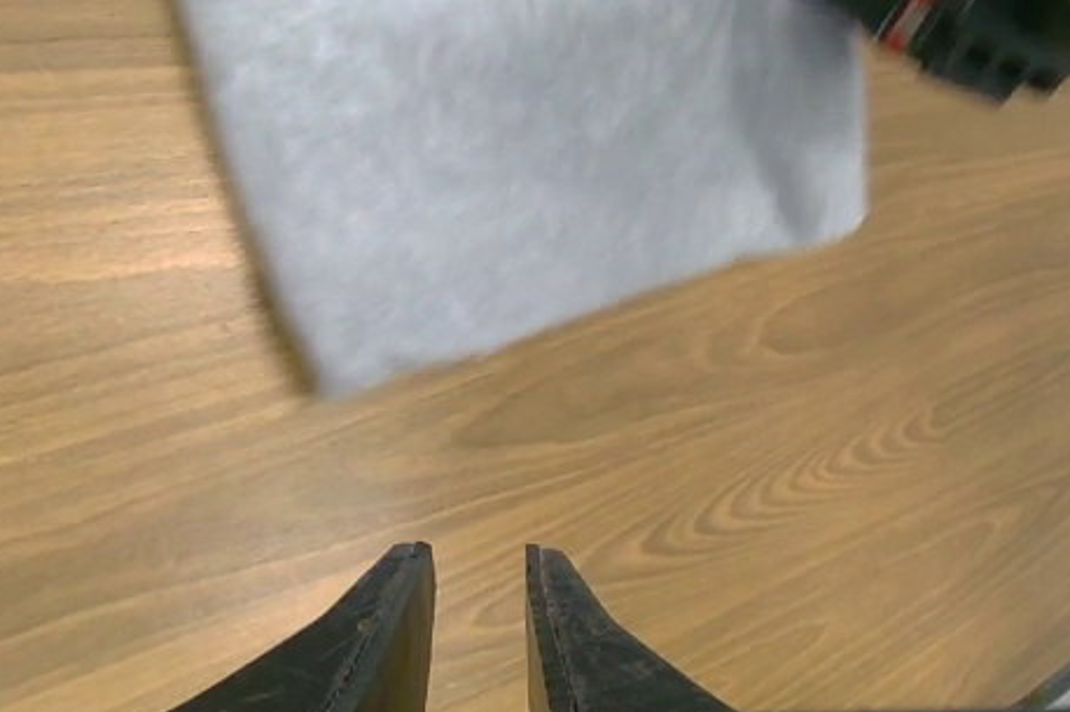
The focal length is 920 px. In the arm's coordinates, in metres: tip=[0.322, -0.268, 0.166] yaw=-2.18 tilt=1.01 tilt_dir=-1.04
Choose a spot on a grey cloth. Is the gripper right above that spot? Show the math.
Grey cloth: at (510, 110)
Spot straight below the gripper: (221, 511)
Offset right in the picture ~ 0.089 m
Offset up in the picture ~ 0.131 m
Picture right, in the arm's axes = (cos(yaw), sin(yaw)) = (cos(-2.18), sin(-2.18)) = (-0.572, -0.820)
Picture up, in the arm's axes = (-sin(yaw), cos(yaw)) = (0.820, -0.572)
Move = offset right * picture right + offset up * picture up = 0.089 * (-0.572, -0.820) + 0.131 * (0.820, -0.572) = (0.057, -0.148) m
New position = tip + move = (0.322, -0.268) + (0.057, -0.148) = (0.379, -0.416) m
Length of the move = sqrt(0.057**2 + (-0.148)**2) = 0.159 m
Lined up (within 0.02 m)? 0.159 >= 0.02, so no
